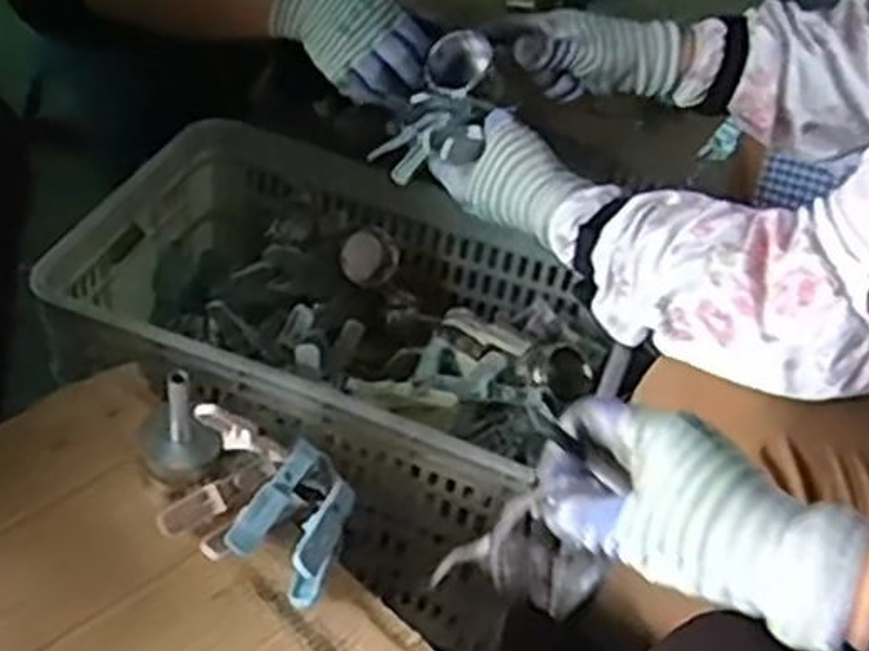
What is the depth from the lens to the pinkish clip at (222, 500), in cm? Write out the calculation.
Edge pixels: (159, 529), (273, 466)
Physical span across the line of sight: about 9.6 cm
Apparent span = sqrt((273 - 159)^2 + (529 - 466)^2) = 130 px
Focal length: about 1030 px
Distance from the camera = focal length * physical span / apparent span = 1030 * 9.6 / 130 = 76.1 cm
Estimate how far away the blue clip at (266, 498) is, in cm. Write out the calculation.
Edge pixels: (316, 449), (233, 553)
Physical span across the line of sight: about 9.7 cm
Apparent span = sqrt((316 - 233)^2 + (553 - 449)^2) = 133 px
Distance from the camera = focal length * physical span / apparent span = 1030 * 9.7 / 133 = 75.1 cm
